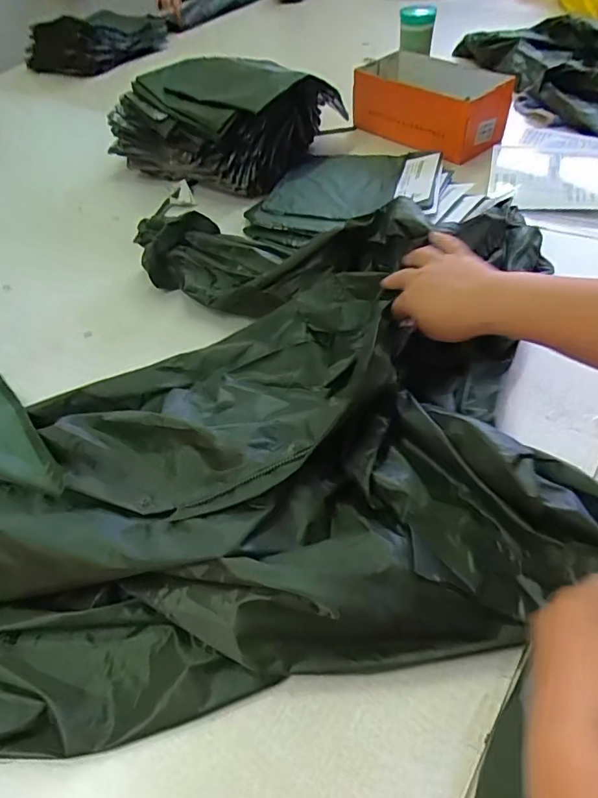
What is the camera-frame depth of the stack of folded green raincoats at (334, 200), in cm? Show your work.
Edge pixels: (247, 237), (405, 156)
Actual size across the view ≈ 32.5 cm
Size in pixels = √((405 - 247)² + (237 - 156)²) = 178 px
Focal length ≈ 480 px
Depth = focal length · actual size / size in pixels = 480 · 32.5 / 178 = 87.6 cm
